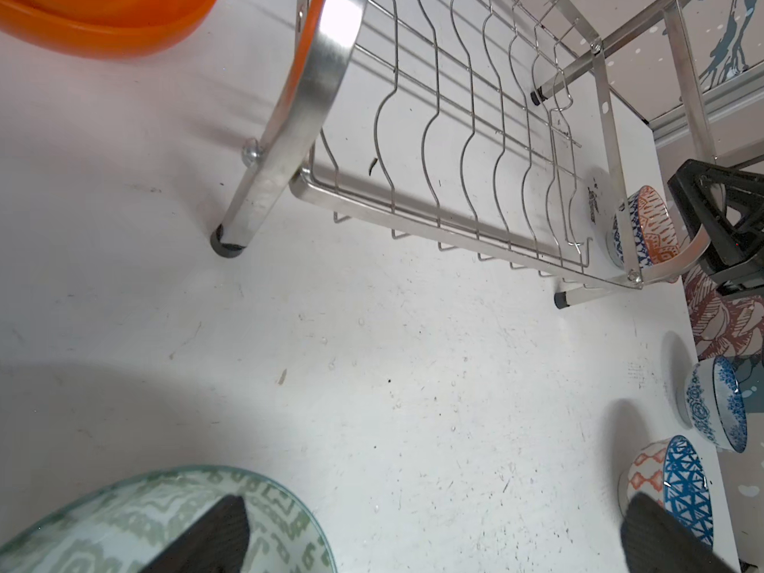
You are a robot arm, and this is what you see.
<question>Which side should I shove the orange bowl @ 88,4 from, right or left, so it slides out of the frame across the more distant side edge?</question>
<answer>Left.</answer>
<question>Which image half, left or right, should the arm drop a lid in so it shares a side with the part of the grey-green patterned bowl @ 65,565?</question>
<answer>Left.</answer>
